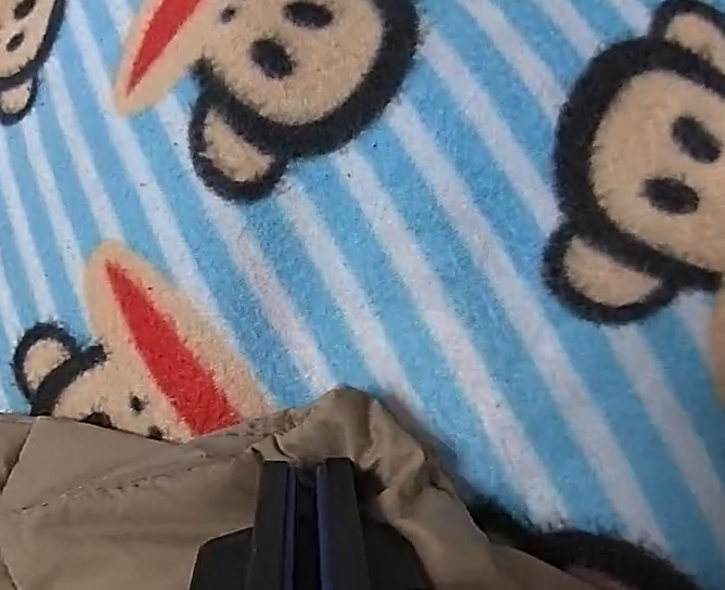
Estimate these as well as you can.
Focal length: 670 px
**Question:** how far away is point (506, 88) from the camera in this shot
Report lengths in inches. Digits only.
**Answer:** 5.4

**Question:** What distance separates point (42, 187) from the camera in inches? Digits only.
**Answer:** 6.9

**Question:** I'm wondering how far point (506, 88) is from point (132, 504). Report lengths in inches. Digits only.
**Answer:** 4.6

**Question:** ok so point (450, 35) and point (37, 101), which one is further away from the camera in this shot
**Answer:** point (37, 101)

